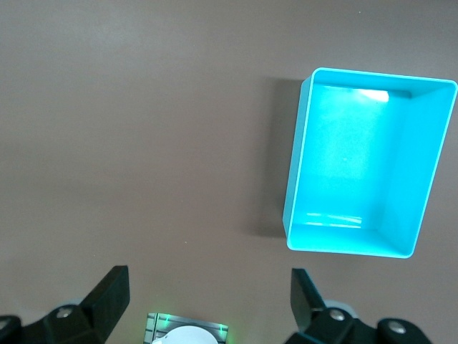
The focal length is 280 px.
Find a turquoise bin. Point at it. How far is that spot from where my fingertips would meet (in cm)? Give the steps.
Where the fingertips would meet: at (212, 274), depth ≈ 16.4 cm
Turquoise bin: at (371, 129), depth ≈ 55.4 cm
Forward = object depth - fingertip depth = 55.4 - 16.4 = 39.0 cm
Right of the fingertips ≈ 29.3 cm
Down from the fingertips ≈ -14.8 cm
Total distance = √(forward² + right² + down²) = √(39.0² + 29.3² + (-14.8)²) = 51.0 cm
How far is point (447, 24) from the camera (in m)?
0.52
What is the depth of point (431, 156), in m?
0.47
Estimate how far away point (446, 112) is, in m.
0.45
